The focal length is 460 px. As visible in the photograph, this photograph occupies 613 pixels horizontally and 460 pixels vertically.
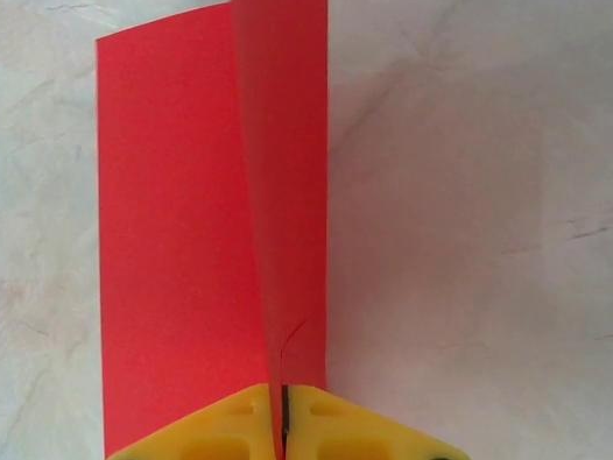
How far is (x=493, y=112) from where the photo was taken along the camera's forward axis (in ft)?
0.463

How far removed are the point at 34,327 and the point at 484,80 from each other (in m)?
0.316

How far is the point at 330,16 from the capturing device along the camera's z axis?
0.175m

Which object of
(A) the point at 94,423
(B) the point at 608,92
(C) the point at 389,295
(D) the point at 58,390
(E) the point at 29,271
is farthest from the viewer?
(E) the point at 29,271

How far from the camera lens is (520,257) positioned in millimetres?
136

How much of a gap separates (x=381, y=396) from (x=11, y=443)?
0.318 m

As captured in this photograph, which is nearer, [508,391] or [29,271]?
[508,391]

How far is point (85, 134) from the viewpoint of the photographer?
0.882 feet

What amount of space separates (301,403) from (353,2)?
14.5cm

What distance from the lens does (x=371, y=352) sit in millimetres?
162

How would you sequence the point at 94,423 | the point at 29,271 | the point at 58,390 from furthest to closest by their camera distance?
the point at 29,271 → the point at 58,390 → the point at 94,423

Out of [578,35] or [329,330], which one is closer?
[578,35]

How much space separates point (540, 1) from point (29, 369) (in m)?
0.358

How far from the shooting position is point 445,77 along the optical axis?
0.490ft

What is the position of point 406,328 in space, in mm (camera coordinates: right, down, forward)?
(33, 33, 155)

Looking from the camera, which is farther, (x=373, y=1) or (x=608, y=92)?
(x=373, y=1)

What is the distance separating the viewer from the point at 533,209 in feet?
0.441

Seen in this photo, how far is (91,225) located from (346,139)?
0.175 m

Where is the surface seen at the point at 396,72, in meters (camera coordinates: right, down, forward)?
(0.031, -0.054, 0.159)

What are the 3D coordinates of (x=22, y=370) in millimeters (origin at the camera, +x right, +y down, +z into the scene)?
(-207, 103, 318)

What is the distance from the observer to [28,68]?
31.5 cm

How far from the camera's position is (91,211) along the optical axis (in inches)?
10.45

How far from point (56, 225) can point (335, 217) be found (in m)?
0.210
